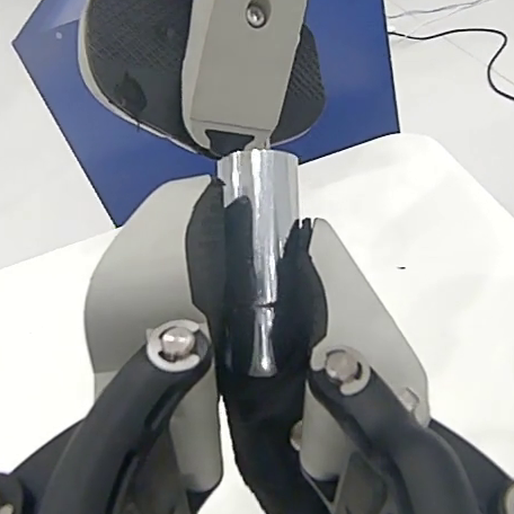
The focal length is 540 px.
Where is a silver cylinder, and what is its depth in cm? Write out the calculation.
Position in the image: (260, 180)
Edges: (257, 149), (263, 376)
Size in pixels = √((263 - 257)² + (376 - 149)²) = 227 px
Physical size ≈ 4.8 cm
Depth = focal length × physical size / size in pixels = 540 × 4.8 / 227 = 11.4 cm
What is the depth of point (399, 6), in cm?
255.5
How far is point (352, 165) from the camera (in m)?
0.62
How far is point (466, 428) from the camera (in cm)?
35.2
